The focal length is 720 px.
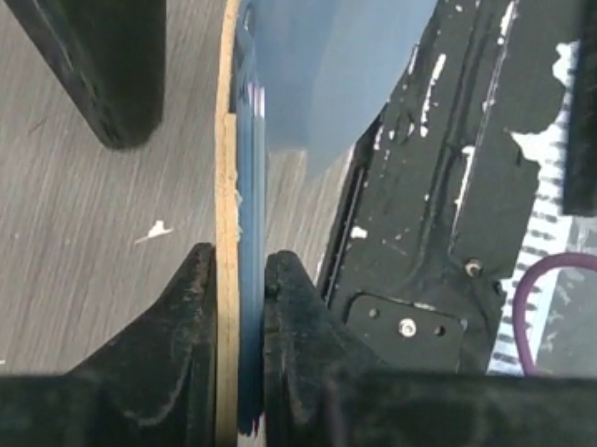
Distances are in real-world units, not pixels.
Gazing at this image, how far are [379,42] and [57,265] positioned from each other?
31.9 centimetres

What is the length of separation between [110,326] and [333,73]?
1.032ft

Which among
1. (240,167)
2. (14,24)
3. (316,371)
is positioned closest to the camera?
(316,371)

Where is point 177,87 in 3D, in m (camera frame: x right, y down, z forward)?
(-0.072, -0.081, 0.420)

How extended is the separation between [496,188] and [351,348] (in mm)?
359

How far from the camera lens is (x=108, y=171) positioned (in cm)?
41.8

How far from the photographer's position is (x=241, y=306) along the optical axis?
10.6 centimetres

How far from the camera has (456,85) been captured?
1.417 feet

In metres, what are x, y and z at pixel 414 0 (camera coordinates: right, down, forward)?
(0.024, -0.046, 0.148)

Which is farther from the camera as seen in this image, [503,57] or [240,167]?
[503,57]

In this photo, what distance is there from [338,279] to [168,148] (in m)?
0.127

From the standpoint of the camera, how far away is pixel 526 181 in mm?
436

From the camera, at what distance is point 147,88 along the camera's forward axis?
0.136 metres

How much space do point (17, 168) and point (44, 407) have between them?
406 mm

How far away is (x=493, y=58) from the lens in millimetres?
433

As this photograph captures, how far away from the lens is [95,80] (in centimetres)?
12.0

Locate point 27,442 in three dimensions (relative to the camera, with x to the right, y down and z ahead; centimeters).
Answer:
(-1.4, 1.2, 3.8)

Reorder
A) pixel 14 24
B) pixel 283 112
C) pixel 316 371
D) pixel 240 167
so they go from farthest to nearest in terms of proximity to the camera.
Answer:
pixel 14 24
pixel 283 112
pixel 240 167
pixel 316 371

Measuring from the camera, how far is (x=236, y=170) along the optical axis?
0.354ft

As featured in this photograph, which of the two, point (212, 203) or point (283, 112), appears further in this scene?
point (212, 203)

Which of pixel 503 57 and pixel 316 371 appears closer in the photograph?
pixel 316 371

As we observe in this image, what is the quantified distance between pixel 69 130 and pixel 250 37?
0.328m

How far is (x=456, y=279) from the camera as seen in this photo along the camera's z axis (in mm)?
436
